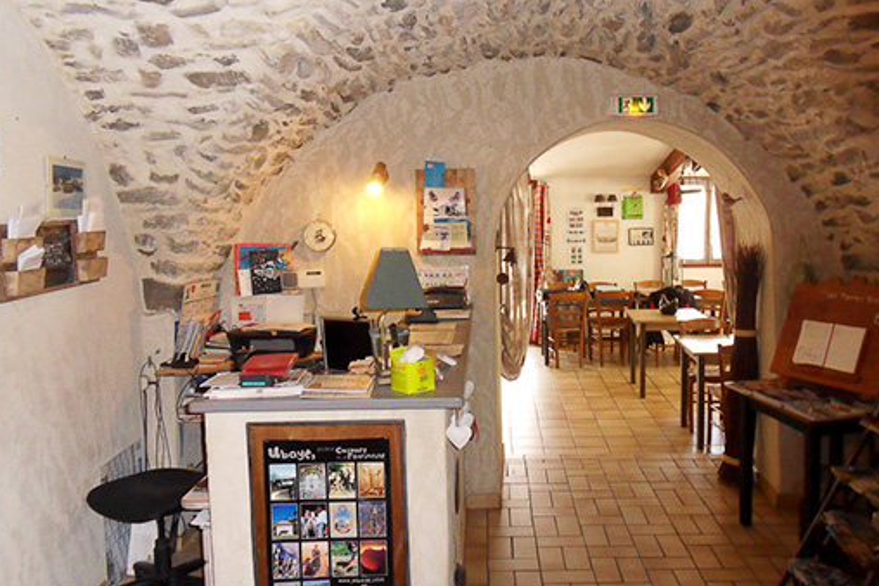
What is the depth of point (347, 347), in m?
3.02
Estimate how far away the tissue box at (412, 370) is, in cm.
271.5
